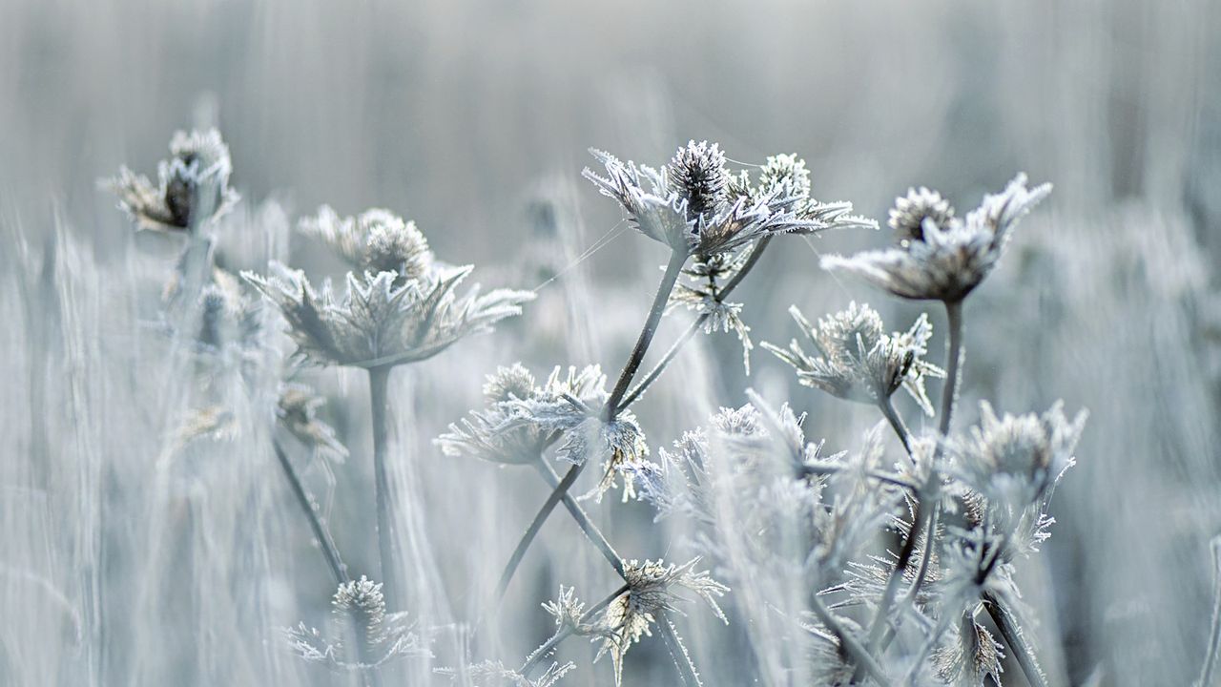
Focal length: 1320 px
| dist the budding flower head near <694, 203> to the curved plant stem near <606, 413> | 2 inches |
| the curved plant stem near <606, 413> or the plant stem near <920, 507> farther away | The curved plant stem |
